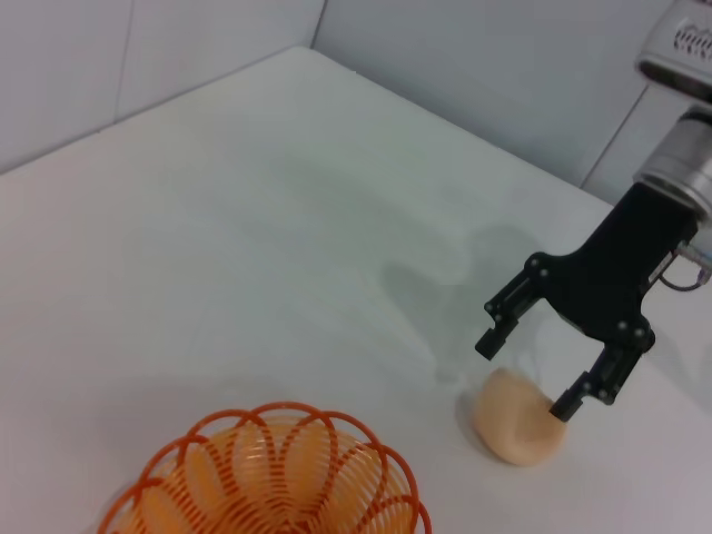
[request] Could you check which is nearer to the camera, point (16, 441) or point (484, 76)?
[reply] point (16, 441)
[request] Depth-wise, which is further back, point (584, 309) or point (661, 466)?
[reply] point (661, 466)
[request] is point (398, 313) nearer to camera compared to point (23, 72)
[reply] no
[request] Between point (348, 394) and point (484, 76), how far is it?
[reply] 55.7 centimeters
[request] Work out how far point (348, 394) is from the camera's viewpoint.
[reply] 44.2 centimeters
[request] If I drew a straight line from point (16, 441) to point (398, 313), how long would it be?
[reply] 28.3 centimeters
